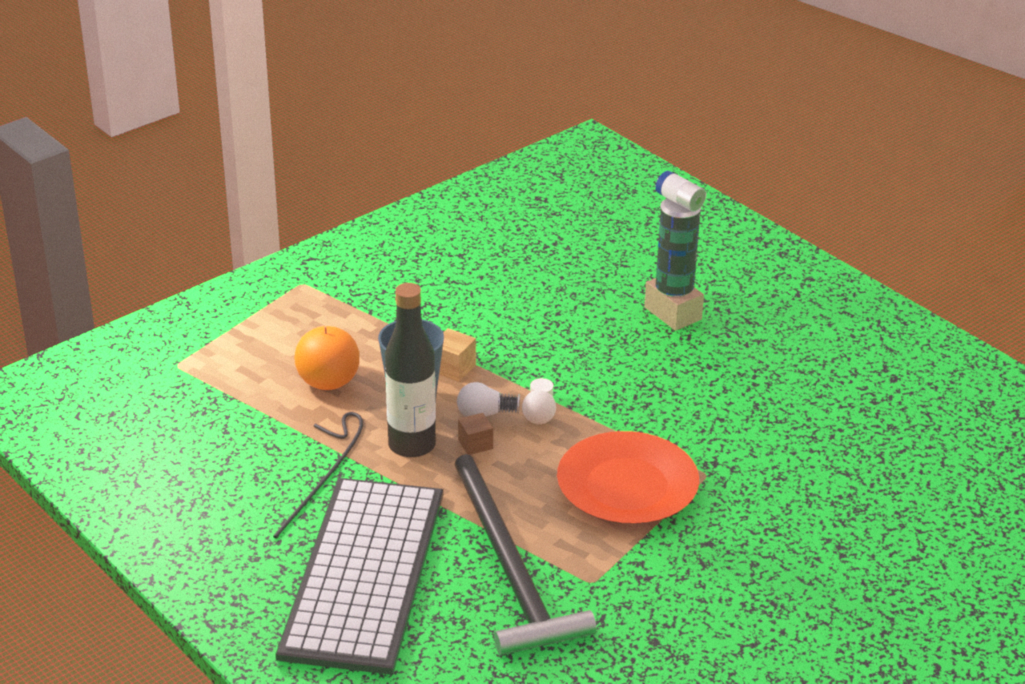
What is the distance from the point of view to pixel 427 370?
2.294 metres

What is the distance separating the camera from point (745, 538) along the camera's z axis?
2248 mm

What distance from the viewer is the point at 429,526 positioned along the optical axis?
2237 millimetres

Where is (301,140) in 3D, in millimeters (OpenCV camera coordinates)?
(-531, -507, 4801)

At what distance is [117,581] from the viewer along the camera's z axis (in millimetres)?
2206

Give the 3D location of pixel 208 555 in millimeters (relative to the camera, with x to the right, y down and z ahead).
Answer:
(-353, 248, 2214)

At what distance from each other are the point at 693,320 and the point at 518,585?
593 millimetres

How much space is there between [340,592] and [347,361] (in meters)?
0.387

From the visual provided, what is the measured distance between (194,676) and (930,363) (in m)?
1.459

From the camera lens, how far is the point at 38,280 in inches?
145.53

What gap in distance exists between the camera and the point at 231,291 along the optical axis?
104.34 inches

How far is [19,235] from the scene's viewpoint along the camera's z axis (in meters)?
3.685

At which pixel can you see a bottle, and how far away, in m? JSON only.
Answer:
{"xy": [410, 379], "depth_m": 2.290}

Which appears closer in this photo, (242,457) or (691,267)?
(242,457)

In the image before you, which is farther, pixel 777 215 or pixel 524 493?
pixel 777 215

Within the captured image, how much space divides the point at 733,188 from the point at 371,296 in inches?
84.55

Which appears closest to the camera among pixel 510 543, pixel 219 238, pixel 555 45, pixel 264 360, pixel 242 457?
pixel 510 543

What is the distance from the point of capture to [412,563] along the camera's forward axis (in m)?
2.182
